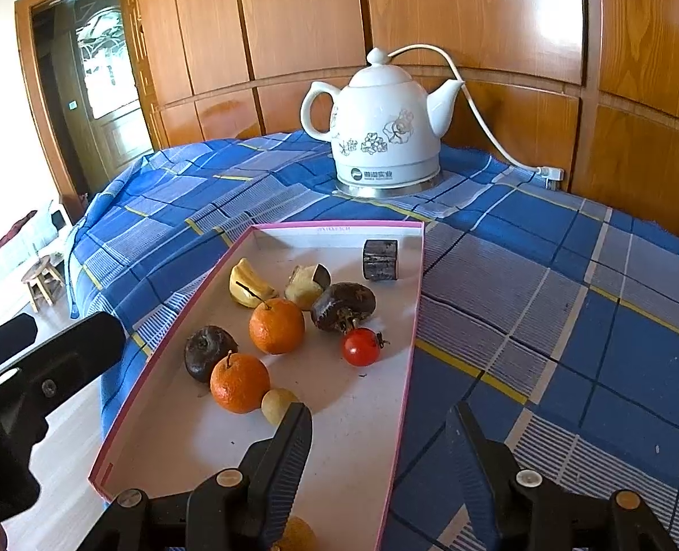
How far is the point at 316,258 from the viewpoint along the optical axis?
352mm

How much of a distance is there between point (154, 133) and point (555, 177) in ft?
9.228

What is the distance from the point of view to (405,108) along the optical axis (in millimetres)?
393

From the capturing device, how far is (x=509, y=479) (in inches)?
2.66

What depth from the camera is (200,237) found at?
1.327 ft

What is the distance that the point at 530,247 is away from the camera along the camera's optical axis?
0.324m

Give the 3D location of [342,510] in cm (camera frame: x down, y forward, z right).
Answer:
(12.5, 15.7, -0.2)

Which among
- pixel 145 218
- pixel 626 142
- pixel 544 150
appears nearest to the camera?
pixel 626 142

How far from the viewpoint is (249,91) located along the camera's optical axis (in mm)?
835

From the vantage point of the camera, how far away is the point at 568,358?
0.216 metres

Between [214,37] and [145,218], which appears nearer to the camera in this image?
[145,218]

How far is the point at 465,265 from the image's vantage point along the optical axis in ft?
1.023

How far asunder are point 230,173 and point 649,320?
706 mm

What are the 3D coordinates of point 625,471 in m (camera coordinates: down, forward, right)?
(0.117, 0.136, 0.175)

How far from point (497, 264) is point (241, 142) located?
2.536 ft

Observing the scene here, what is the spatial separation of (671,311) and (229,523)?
1.269ft

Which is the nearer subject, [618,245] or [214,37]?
[618,245]

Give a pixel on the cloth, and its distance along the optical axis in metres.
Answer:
[614, 347], 0.213 metres
